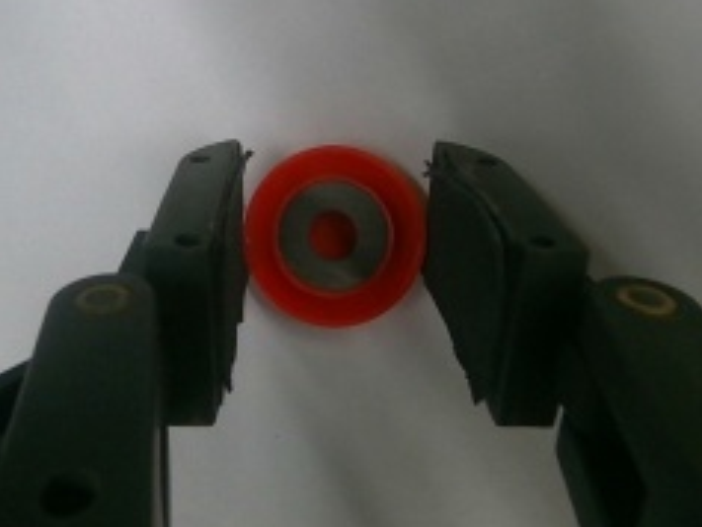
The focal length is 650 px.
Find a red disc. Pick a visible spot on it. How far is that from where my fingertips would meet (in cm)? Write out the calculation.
Where the fingertips would meet: at (336, 229), depth ≈ 11.2 cm
Red disc: at (327, 167), depth ≈ 8.9 cm
Ahead = object depth - fingertip depth = 8.9 - 11.2 = -2.3 cm
Right of the fingertips ≈ -0.3 cm
Down from the fingertips ≈ -1.0 cm
Total distance = √(ahead² + right² + down²) = √((-2.3)² + (-0.3)² + (-1.0)²) = 2.5 cm
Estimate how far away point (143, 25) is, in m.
0.116
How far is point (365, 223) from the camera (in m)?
0.089
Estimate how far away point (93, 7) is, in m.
0.117
